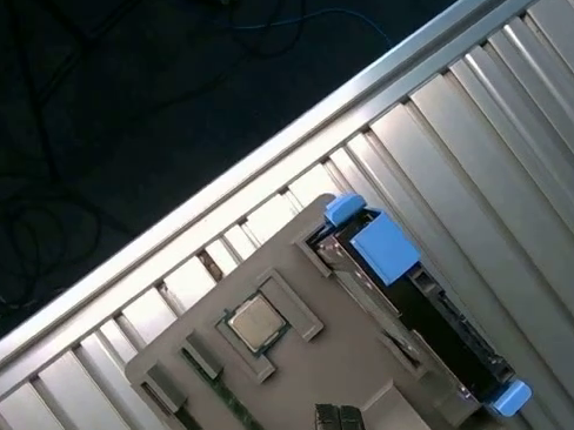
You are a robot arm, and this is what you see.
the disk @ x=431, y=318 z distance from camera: 20.0 cm
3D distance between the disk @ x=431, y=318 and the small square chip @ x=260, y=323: 16.4 cm
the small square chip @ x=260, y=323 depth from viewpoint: 33.8 cm
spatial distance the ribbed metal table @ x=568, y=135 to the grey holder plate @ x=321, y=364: 26.7 cm
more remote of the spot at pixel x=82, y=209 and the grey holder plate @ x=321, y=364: The spot at pixel x=82, y=209
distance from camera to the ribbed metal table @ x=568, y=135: 36.4 cm
